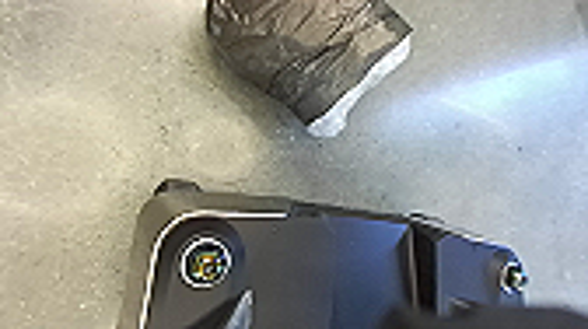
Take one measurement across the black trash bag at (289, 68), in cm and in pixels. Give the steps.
Physical span ≈ 28.1 cm
Edges: (232, 68), (393, 68)
Span in pixels = 393 − 232 = 161 px
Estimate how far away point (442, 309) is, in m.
0.498
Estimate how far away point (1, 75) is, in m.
0.529
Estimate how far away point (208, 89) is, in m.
0.653
